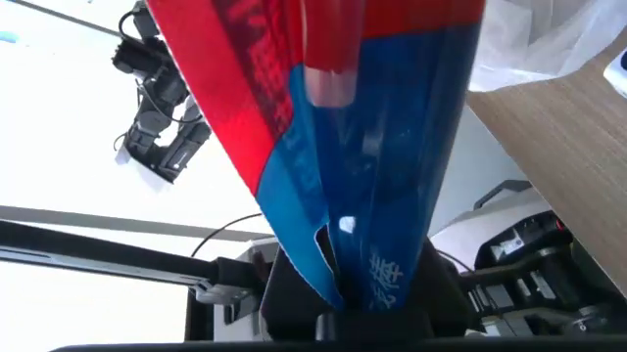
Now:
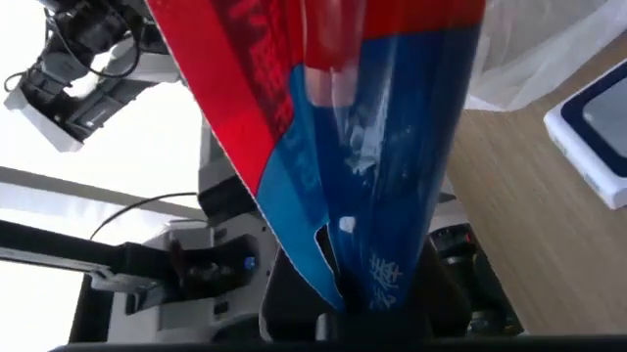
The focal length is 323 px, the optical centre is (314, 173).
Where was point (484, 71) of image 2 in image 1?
[530, 44]
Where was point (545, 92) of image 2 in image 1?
[599, 48]
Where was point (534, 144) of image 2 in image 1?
[601, 103]
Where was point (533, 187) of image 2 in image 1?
[608, 147]
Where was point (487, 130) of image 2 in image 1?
[545, 101]
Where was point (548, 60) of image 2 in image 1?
[596, 15]
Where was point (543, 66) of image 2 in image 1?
[592, 23]
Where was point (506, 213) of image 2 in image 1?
[583, 180]
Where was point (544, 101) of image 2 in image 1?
[602, 56]
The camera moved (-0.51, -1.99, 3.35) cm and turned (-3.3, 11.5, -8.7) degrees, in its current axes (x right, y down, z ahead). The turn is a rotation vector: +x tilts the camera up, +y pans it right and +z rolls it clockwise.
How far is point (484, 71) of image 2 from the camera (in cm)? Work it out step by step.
In image 1: (530, 44)
Lens distortion: small
With the camera's turn undone = (530, 44) rotated by (3.3, -11.5, 8.7) degrees = (466, 64)
Shift in x = 466 - 484 = -18 px
Pixels from centre = 466 - 314 = 152 px
Depth = (focal length * move right - pixels from centre * move ahead) / shift = (323 * (-0.51) - 152 * 3.35) / (-18) = (-164.73 - 509.2) / (-18) = -673.93 / (-18) = 37.4 cm
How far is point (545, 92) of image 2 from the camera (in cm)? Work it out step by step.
In image 1: (599, 48)
Lens distortion: small
With the camera's turn undone = (599, 48) rotated by (3.3, -11.5, 8.7) degrees = (518, 81)
Shift in x = 518 - 545 = -27 px
Pixels from centre = 518 - 314 = 204 px
Depth = (focal length * move right - pixels from centre * move ahead) / shift = (323 * (-0.51) - 204 * 3.35) / (-27) = (-164.73 - 683.4) / (-27) = -848.13 / (-27) = 31.4 cm
